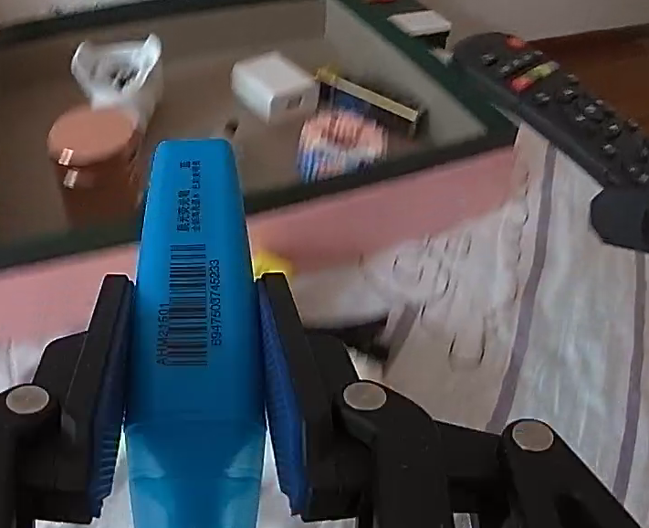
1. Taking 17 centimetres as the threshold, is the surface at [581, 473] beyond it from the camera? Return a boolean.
false
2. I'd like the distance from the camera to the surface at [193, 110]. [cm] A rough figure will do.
36 centimetres
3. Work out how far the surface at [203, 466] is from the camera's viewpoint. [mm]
93 millimetres
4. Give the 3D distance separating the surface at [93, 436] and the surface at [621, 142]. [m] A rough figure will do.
0.18 metres
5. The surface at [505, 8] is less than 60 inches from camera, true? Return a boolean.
false
